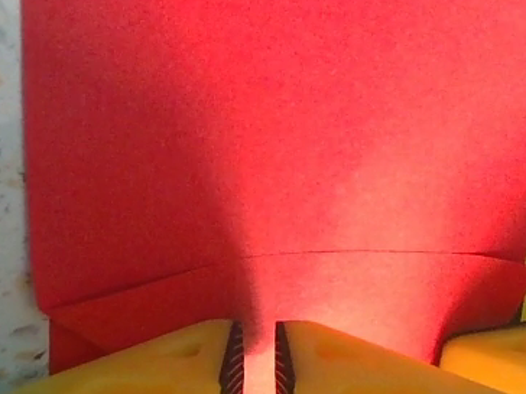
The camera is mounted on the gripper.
How far forward of the tool tip is the paper located at (307, 54), along the tool axis, in centimetres? Leave out the unit.
1.2
Tell me if the tool tip is pointed at the paper located at (307, 54) with no more than 2 cm of miss. True or false?
False.
